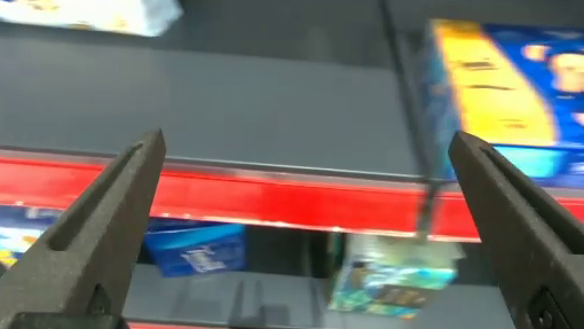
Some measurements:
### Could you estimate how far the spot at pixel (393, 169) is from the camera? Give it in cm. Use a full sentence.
From the lens, the spot at pixel (393, 169) is about 28.9 centimetres away.

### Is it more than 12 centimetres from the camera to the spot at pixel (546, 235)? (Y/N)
N

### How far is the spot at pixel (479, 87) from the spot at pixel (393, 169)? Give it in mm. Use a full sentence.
Going straight from the spot at pixel (479, 87) to the spot at pixel (393, 169) covers 84 millimetres.

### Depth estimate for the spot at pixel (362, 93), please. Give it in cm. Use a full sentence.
The distance from the camera to the spot at pixel (362, 93) is 34.4 centimetres.

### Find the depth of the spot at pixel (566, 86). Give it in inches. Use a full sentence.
The depth of the spot at pixel (566, 86) is 11.2 inches.

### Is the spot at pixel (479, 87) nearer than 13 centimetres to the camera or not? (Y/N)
N

